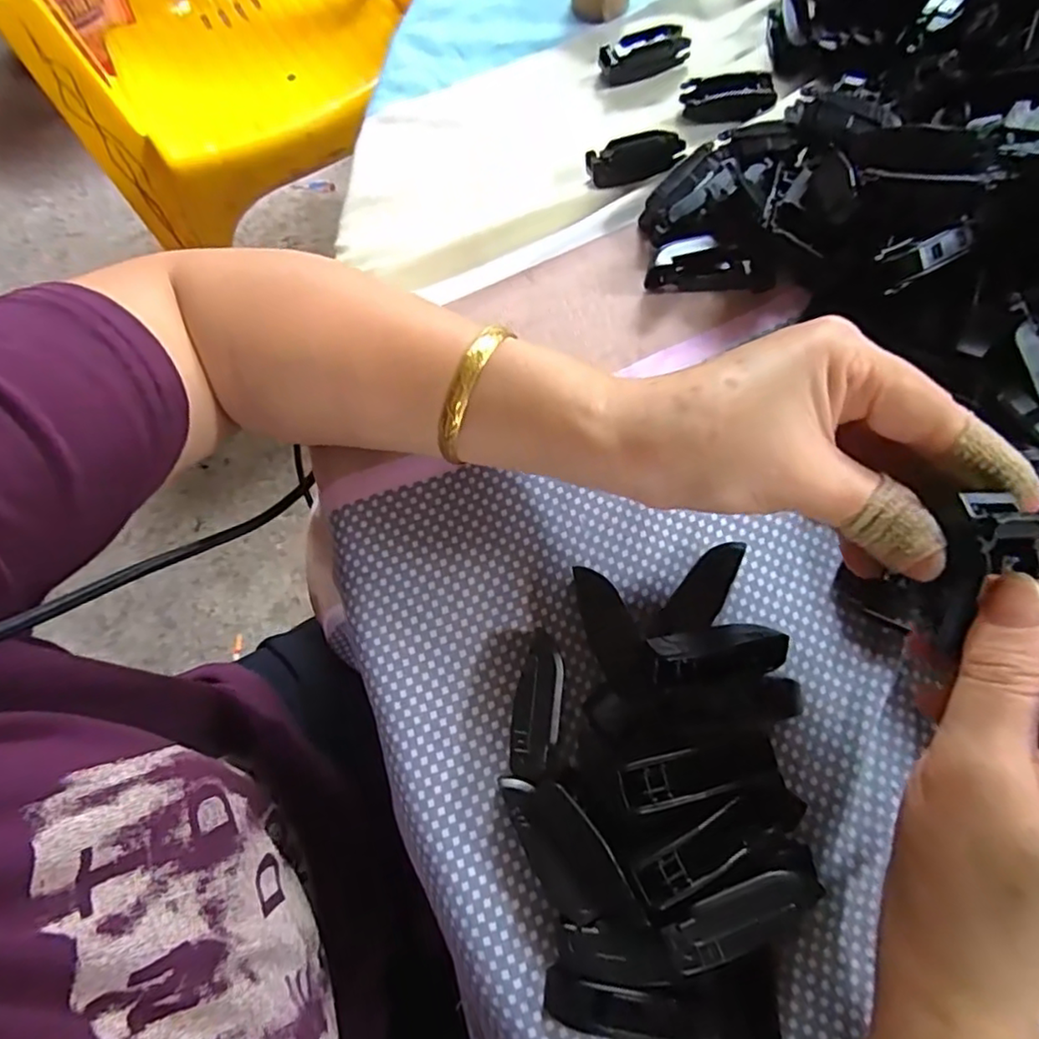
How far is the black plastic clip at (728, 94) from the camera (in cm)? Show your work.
Opposite edges: (681, 103), (776, 92)
Physical span ≈ 5.0 cm
Span in pixels = √((776 - 681)² + (103 - 92)²) = 96 px
Focal length ≈ 630 px
Distance from the camera = focal length · physical span / span in pixels = 630 · 5.0 / 96 = 32.8 cm
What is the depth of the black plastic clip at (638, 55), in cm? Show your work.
Opposite edges: (599, 69), (690, 39)
Physical span ≈ 5.1 cm
Span in pixels = √((690 - 599)² + (69 - 39)²) = 96 px
Distance from the camera = focal length · physical span / span in pixels = 630 · 5.1 / 96 = 33.5 cm
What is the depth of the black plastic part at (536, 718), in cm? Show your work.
Opposite edges: (545, 634), (528, 783)
Physical span ≈ 5.8 cm
Span in pixels = √((545 - 528)² + (783 - 634)²) = 150 px
Distance from the camera = focal length · physical span / span in pixels = 630 · 5.8 / 150 = 24.4 cm
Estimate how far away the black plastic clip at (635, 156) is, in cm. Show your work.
Opposite edges: (587, 172), (686, 143)
Physical span ≈ 5.2 cm
Span in pixels = √((686 - 587)² + (172 - 143)²) = 103 px
Distance from the camera = focal length · physical span / span in pixels = 630 · 5.2 / 103 = 31.8 cm
